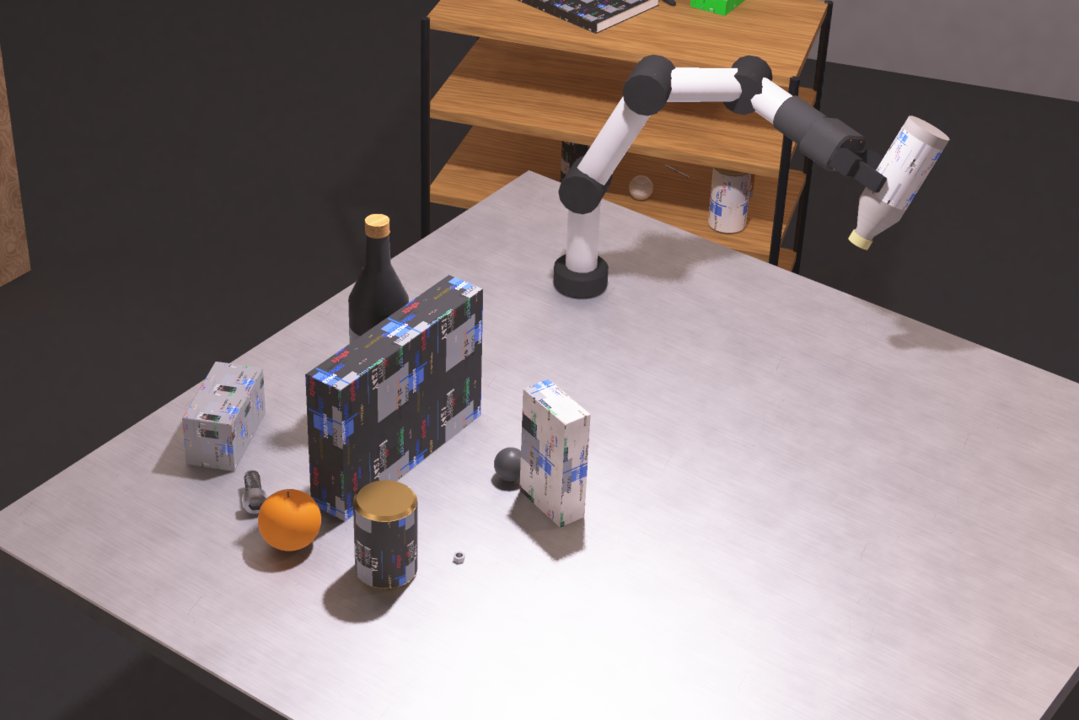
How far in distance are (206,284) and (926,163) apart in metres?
2.040

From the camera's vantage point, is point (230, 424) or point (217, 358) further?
point (217, 358)

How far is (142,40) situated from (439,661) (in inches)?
130.60

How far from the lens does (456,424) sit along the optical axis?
2.547m

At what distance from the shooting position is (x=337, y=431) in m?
2.329

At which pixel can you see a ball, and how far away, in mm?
(508, 464), 2452 mm

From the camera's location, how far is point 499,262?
2904mm

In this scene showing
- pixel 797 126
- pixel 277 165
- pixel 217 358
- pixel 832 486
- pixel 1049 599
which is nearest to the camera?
pixel 1049 599

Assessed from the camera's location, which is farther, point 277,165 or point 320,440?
point 277,165

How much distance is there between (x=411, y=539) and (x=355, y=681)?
0.617ft

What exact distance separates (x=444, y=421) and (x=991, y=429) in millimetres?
724

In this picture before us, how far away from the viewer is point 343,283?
423.1 cm

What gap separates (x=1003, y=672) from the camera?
2.223m

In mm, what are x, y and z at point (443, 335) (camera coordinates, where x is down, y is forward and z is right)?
(-31, 2440, -119)

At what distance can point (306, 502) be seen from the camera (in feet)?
7.645

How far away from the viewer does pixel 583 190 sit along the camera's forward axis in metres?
2.734

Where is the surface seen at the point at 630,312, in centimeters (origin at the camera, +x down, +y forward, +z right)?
(-6.8, 280.6, 13.0)

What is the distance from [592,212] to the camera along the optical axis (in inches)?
108.96

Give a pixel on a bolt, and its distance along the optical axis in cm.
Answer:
[253,492], 239.5 cm
